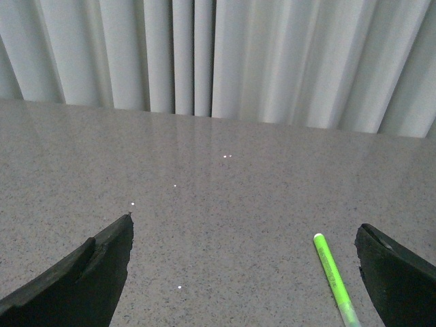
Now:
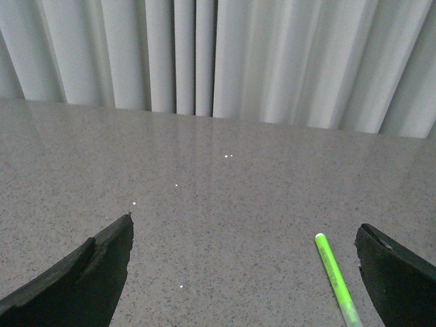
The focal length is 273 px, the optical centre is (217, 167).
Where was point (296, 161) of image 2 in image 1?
[295, 160]
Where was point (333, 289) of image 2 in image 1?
[331, 289]
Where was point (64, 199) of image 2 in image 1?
[62, 200]
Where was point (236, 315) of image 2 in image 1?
[234, 315]
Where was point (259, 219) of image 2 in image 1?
[258, 219]
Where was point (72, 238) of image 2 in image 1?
[70, 239]
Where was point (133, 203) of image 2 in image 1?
[132, 203]
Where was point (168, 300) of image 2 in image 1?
[166, 301]
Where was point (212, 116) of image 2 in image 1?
[211, 116]
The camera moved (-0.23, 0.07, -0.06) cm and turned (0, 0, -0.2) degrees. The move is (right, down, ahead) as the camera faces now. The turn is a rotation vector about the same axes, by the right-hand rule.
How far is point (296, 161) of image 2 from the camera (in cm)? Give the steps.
Match in image 1: (295, 160)
Lens distortion: small
Corrected for the turn = (295, 160) rotated by (0, 0, 0.2) degrees = (295, 160)
Parallax in x = 295 - 296 = -1 px, too small to triangulate
Depth: about 55.9 cm
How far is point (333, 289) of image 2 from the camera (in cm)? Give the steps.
Match in image 1: (331, 289)
Lens distortion: small
Corrected for the turn = (331, 289) rotated by (0, 0, 0.2) degrees = (331, 289)
Parallax in x = 331 - 333 = -2 px, too small to triangulate
Depth: about 31.3 cm
